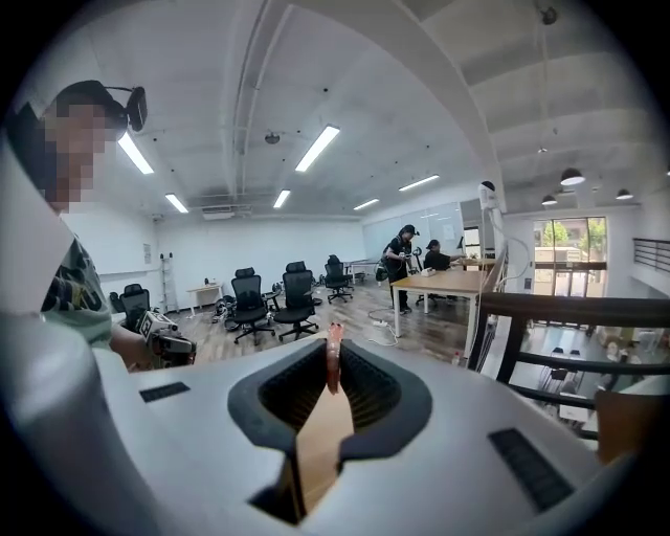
The z-distance from the camera to the spot at pixel <269, 126> is 7 feet.
The spot at pixel <249, 268> appears at a camera distance of 9 feet.
The depth of the spot at pixel <250, 339> is 8 feet.
The scene depth at the spot at pixel <381, 235> is 21 feet.
In this image, the depth of the spot at pixel <243, 272> is roughly 8 feet.
The estimated depth of the spot at pixel <349, 227> from the camera is 23 feet.
Relative to the camera, the spot at pixel <381, 133> sits at a depth of 9 feet.
